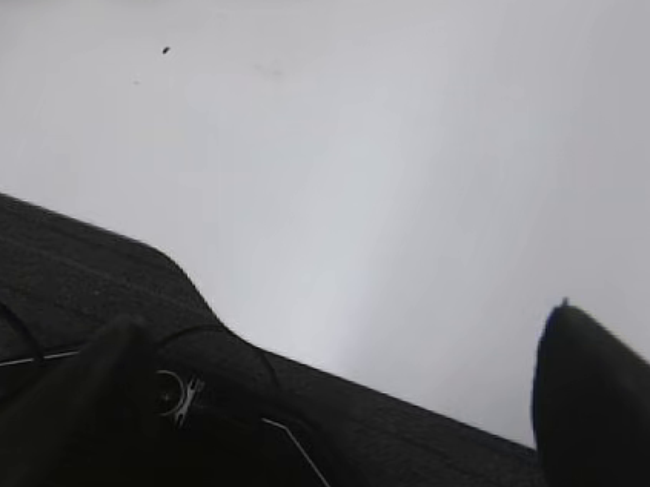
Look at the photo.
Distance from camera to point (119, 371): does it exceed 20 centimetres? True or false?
False
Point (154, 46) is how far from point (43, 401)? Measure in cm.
20.4 centimetres
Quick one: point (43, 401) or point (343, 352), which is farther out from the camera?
Point (343, 352)
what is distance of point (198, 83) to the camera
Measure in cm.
27.0 centimetres
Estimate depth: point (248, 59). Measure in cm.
26.9 centimetres
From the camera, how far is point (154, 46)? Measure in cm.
27.4 centimetres
